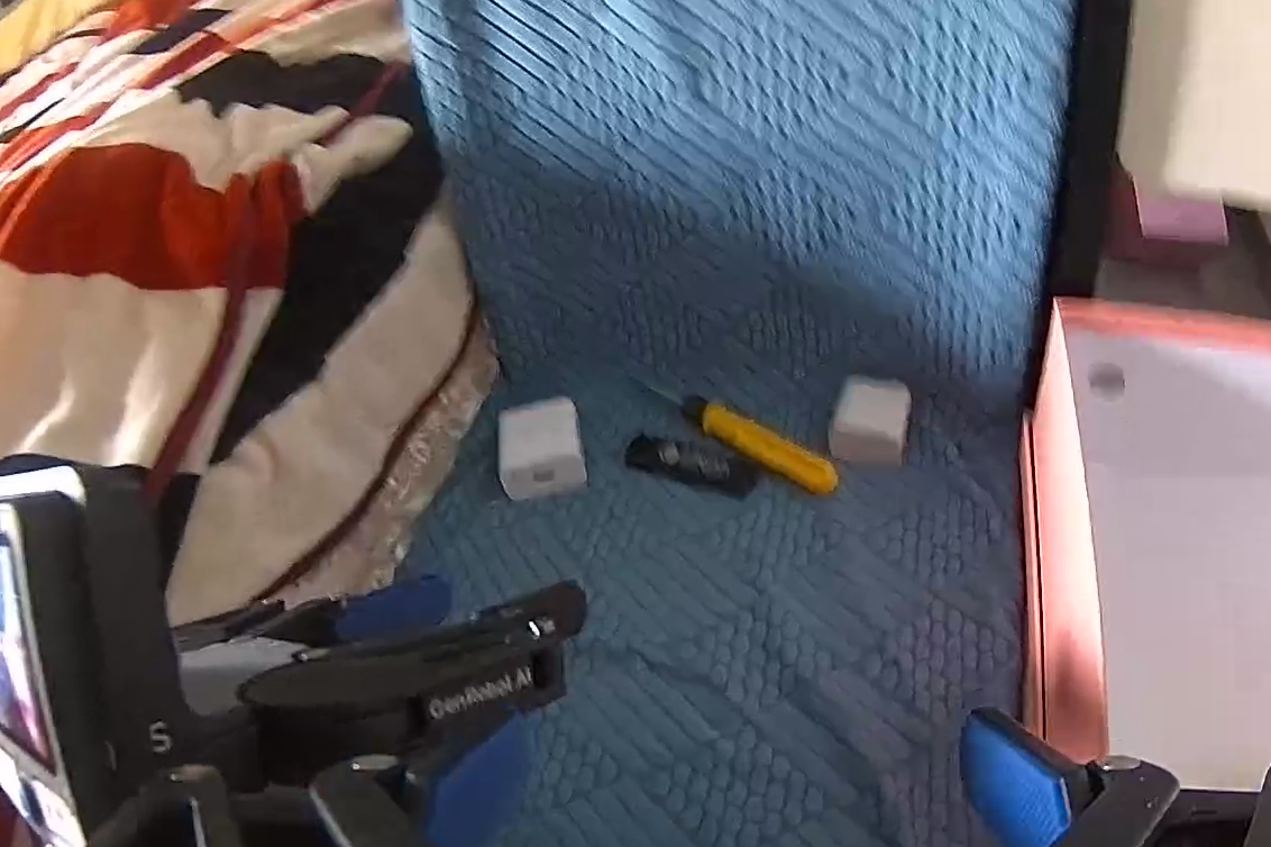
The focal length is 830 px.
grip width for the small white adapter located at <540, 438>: 5 centimeters
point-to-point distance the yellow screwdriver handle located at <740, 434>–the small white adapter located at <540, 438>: 12 centimeters
